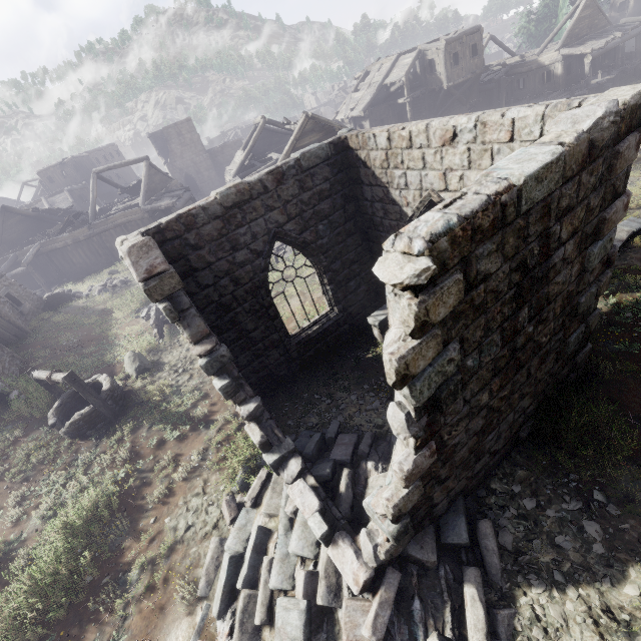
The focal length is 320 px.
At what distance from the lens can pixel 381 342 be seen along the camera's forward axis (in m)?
9.70

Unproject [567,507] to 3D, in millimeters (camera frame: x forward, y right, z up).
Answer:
(4902, 3776, -2857)

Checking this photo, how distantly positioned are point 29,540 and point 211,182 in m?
48.9

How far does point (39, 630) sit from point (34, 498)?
11.4ft

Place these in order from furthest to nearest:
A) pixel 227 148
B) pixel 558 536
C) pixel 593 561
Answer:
1. pixel 227 148
2. pixel 558 536
3. pixel 593 561

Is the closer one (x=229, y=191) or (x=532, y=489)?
(x=532, y=489)

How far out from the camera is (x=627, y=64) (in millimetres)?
29578

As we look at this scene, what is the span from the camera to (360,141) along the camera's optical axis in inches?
294

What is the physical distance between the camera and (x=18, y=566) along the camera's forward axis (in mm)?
5988

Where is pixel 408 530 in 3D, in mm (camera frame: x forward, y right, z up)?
(4188, 1145, -2742)

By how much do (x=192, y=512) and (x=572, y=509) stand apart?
6.96 metres

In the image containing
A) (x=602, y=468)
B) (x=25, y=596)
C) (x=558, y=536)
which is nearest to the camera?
(x=558, y=536)

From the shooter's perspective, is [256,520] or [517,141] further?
[256,520]

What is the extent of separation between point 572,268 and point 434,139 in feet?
11.0

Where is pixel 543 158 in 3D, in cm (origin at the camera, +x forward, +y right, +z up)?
(304, 212, 154)

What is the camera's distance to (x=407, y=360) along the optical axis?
287 cm

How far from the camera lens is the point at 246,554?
5305 millimetres

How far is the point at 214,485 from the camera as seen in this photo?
726cm

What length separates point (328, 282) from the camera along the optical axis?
9.18 meters

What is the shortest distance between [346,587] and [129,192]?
36168 mm

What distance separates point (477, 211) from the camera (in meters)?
2.78

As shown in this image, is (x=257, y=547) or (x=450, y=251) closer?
(x=450, y=251)

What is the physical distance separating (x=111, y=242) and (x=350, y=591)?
2896cm
